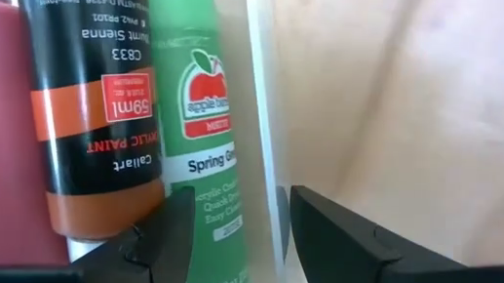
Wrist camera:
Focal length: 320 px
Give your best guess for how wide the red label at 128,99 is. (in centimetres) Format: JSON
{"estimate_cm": 1.4}

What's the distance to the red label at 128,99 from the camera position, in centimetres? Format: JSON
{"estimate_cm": 9.2}

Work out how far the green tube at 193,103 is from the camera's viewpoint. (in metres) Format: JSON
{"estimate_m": 0.112}

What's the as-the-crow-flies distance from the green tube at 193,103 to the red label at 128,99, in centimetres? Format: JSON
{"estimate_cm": 2.6}

